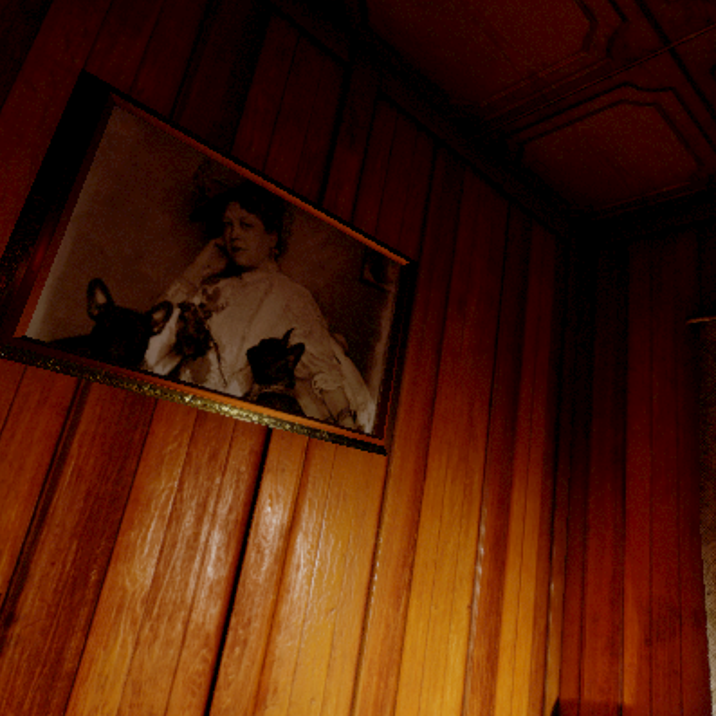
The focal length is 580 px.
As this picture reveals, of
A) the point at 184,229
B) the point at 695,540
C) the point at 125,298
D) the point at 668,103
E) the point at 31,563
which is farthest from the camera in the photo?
the point at 695,540

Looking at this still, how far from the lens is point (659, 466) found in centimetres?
211

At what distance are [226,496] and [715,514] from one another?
1544 mm

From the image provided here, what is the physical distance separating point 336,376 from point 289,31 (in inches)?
40.2

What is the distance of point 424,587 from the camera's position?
180cm

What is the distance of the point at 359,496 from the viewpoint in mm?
1672

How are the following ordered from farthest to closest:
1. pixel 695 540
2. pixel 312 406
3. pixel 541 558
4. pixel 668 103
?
pixel 541 558
pixel 695 540
pixel 668 103
pixel 312 406

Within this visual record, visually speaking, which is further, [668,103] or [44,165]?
[668,103]

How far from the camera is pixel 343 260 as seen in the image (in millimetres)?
1697

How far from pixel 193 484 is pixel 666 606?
5.45 ft

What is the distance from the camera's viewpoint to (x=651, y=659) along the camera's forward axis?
1968 mm

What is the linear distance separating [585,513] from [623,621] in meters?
0.39

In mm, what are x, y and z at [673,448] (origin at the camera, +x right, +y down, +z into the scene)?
(1185, 335, 2087)

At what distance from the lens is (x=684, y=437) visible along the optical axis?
207 centimetres

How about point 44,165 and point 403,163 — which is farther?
point 403,163

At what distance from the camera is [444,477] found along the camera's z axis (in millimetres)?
1903

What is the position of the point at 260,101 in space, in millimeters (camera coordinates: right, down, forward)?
(-263, -709, 1576)

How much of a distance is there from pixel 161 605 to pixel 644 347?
195 centimetres

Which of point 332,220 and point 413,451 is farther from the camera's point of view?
point 413,451

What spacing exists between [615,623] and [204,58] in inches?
89.3

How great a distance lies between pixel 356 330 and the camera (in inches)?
67.0

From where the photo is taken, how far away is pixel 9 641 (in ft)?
3.73

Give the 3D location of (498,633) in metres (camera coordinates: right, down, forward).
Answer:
(0.49, 0.93, 2.00)
